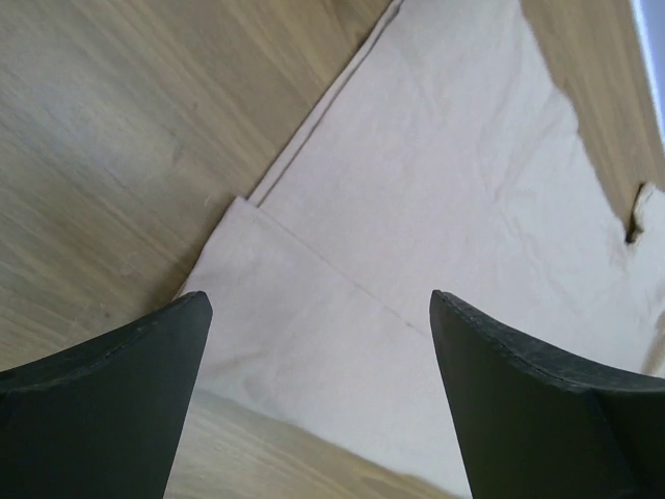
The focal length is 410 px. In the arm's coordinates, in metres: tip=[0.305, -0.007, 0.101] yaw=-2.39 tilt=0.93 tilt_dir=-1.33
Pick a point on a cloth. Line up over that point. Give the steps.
Cloth: at (440, 171)
Spot straight below the gripper: (234, 269)
Offset right in the image ≈ 0.156 m
Offset up in the image ≈ 0.060 m
Image right, in the arm's axes = (cos(yaw), sin(yaw)) = (cos(-2.39), sin(-2.39)) = (-0.731, -0.683)
Image up, in the arm's axes = (-sin(yaw), cos(yaw)) = (0.683, -0.731)
Move = offset right × image right + offset up × image up = 0.156 × (-0.731, -0.683) + 0.060 × (0.683, -0.731) = (-0.073, -0.150) m
Goal = tip + move = (0.305, -0.007) + (-0.073, -0.150) = (0.232, -0.157) m
Distance to move = √((-0.073)² + (-0.150)²) = 0.167 m
Lined up to begin with (within 0.02 m)? 0.167 ≥ 0.02, so no
